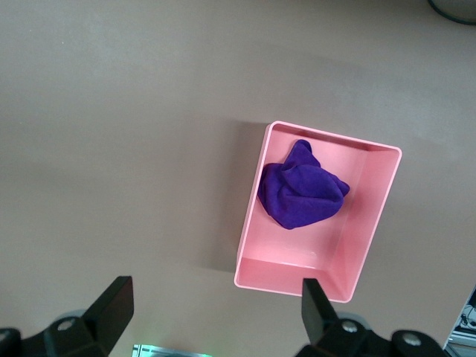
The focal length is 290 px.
side shift to align with the cloth at (300, 193)	right 13.5 centimeters
end effector to the cloth at (300, 193) axial	41.1 centimeters
